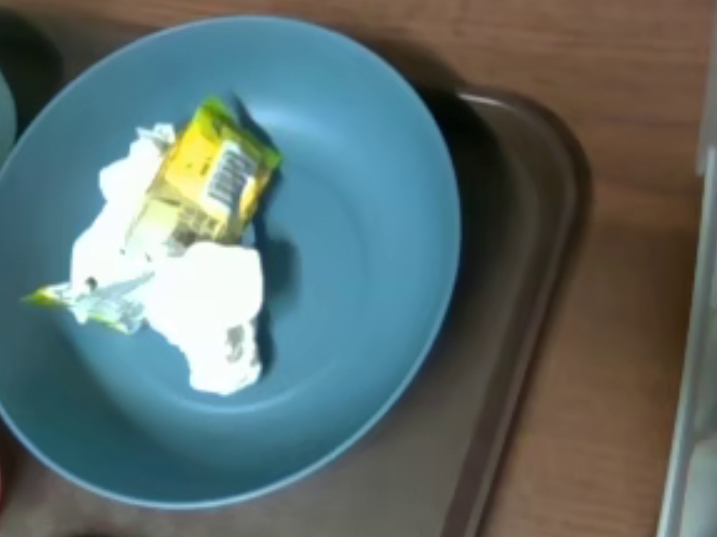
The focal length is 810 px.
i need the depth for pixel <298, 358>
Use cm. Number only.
33.5
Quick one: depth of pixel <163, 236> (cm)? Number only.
32.0
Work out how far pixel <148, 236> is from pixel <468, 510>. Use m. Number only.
0.163
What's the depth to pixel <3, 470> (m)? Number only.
0.350
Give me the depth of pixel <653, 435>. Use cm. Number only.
30.2
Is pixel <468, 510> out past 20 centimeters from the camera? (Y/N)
Y.
